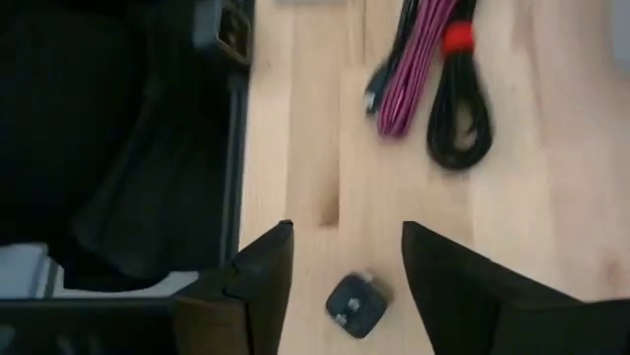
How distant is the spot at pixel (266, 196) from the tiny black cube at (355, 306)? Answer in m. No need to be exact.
0.12 m
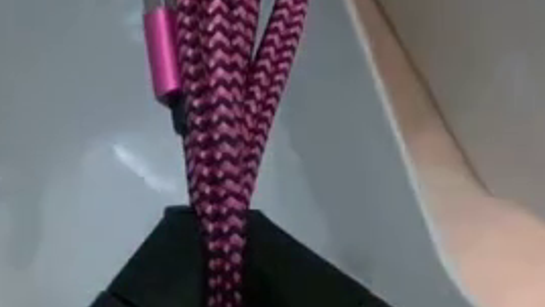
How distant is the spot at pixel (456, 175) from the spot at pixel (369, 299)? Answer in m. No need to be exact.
0.16 m
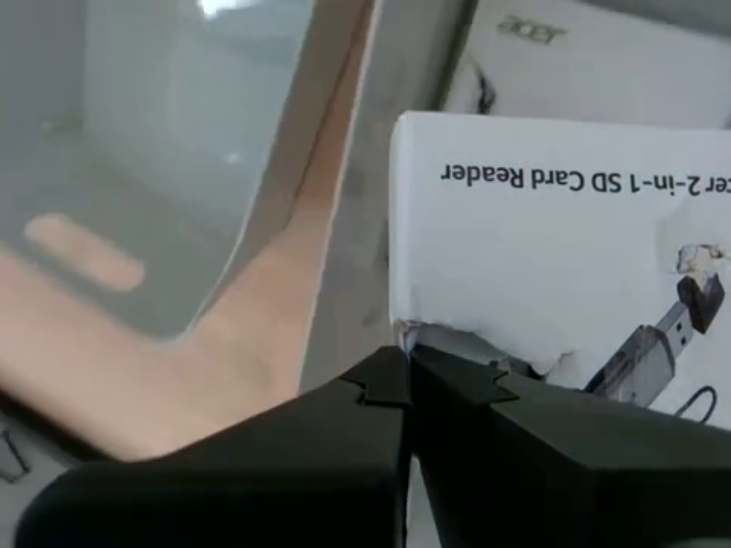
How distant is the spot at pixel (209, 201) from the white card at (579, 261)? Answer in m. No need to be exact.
0.20 m
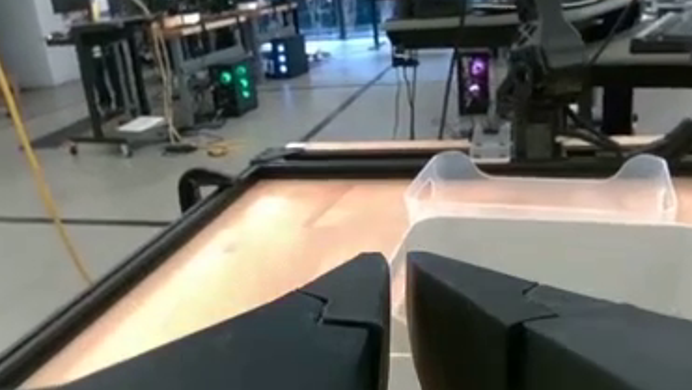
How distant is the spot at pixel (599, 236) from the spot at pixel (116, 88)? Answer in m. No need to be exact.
3.89 m
